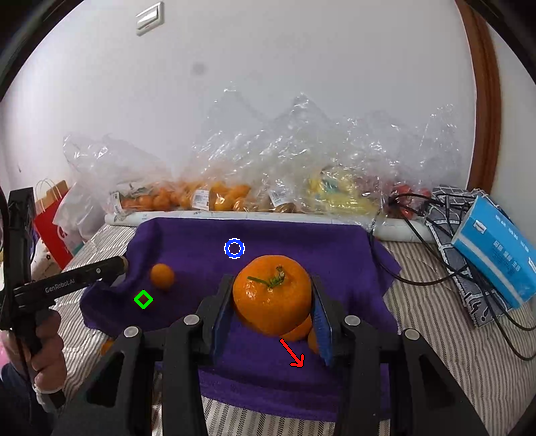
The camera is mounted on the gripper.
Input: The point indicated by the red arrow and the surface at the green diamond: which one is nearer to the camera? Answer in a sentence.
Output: The closer one is the point indicated by the red arrow.
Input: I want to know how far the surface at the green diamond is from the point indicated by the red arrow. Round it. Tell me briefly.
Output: Roughly 7 inches in a straight line.
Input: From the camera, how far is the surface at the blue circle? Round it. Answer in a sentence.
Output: It's about 11 inches away.
